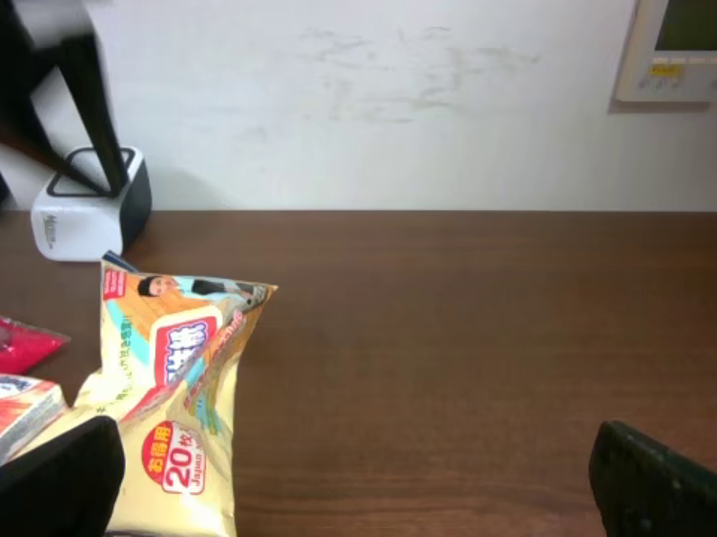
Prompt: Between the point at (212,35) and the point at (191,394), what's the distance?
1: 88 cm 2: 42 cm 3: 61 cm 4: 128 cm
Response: 2

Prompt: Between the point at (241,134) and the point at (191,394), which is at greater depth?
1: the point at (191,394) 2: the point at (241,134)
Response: 2

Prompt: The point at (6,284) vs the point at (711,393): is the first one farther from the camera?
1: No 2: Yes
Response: 2

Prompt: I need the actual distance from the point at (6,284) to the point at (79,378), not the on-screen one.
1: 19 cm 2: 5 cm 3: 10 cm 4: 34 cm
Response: 1

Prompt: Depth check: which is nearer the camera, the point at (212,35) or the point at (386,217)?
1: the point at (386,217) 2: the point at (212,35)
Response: 2

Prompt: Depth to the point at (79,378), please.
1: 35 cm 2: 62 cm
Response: 1

